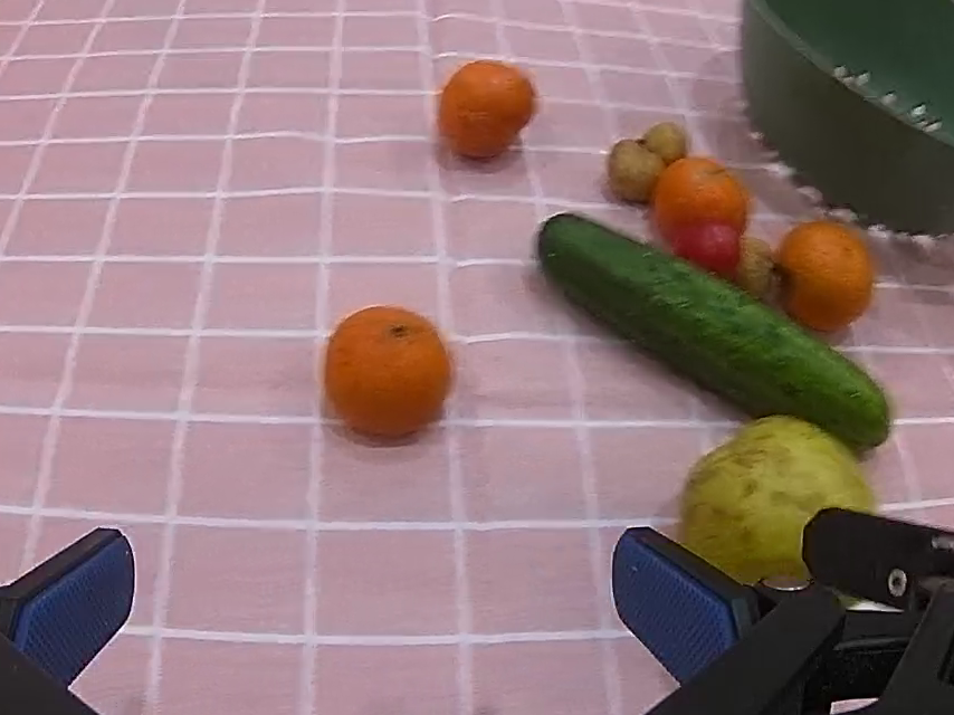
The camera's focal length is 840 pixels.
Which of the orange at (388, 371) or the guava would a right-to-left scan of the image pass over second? the orange
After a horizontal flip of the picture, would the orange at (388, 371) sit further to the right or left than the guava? right
